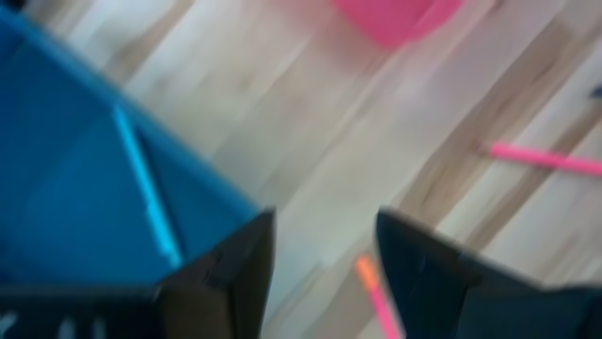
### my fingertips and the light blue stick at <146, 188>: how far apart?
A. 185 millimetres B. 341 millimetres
A

